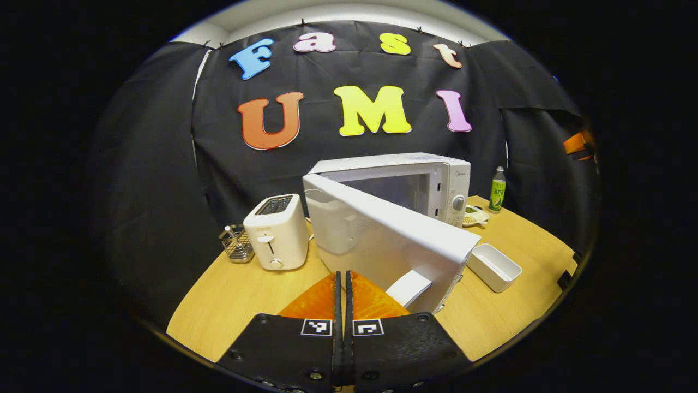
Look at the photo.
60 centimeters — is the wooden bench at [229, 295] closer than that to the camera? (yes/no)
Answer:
yes
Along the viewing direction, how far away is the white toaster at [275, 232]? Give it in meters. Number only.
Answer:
0.338
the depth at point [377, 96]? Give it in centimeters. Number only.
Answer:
68.4
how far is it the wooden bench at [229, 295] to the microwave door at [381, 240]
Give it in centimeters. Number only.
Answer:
38.3
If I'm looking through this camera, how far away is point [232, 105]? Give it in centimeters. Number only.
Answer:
55.1
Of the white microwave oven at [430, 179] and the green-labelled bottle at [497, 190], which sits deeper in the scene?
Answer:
green-labelled bottle
